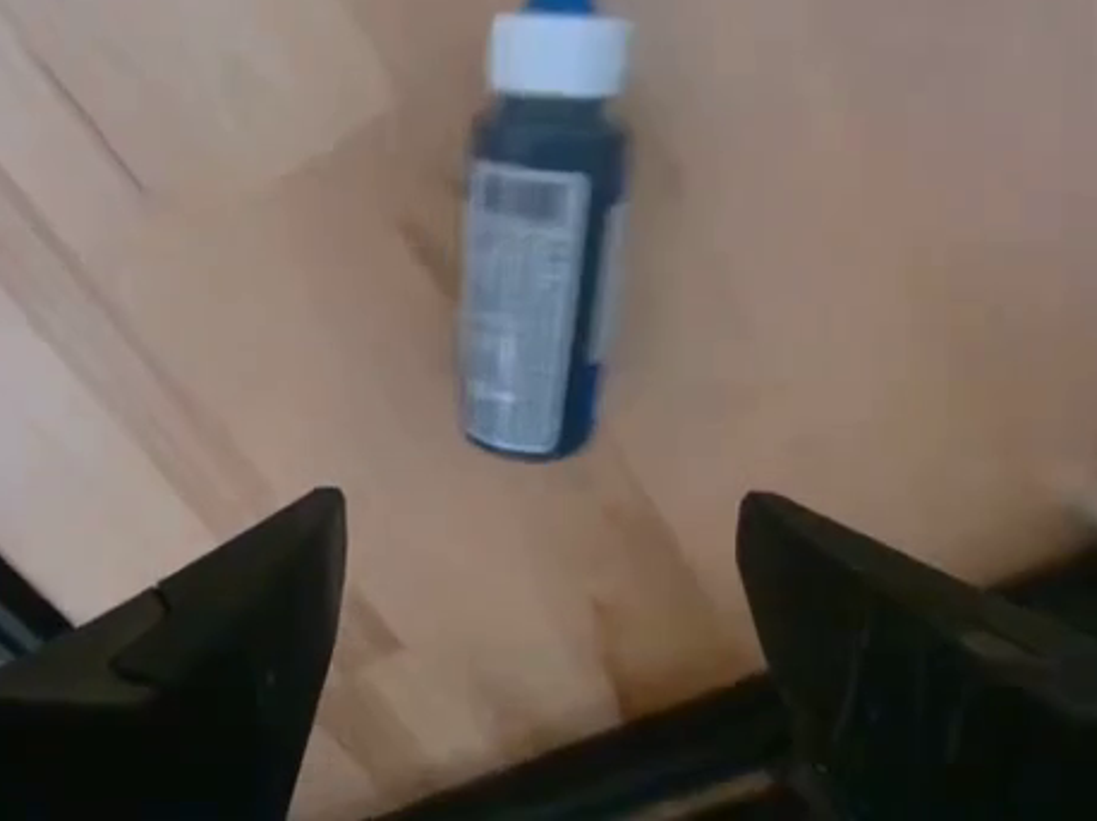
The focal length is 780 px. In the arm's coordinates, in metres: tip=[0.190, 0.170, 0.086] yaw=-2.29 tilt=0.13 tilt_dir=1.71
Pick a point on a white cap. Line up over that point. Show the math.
White cap: at (559, 51)
Spot straight below the gripper: (559, 348)
Offset right in the image ≈ -0.003 m
Offset up in the image ≈ 0.057 m
Image right, in the arm's axes = (cos(yaw), sin(yaw)) = (cos(-2.29), sin(-2.29)) = (-0.659, -0.752)
Image up, in the arm's axes = (-sin(yaw), cos(yaw)) = (0.752, -0.659)
Move = offset right × image right + offset up × image up = -0.003 × (-0.659, -0.752) + 0.057 × (0.752, -0.659) = (0.045, -0.035) m
New position = tip + move = (0.190, 0.170) + (0.045, -0.035) = (0.235, 0.135) m
Distance to move = √(0.045² + (-0.035)²) = 0.057 m
Already lined up (within 0.02 m)? 0.057 ≥ 0.02, so no
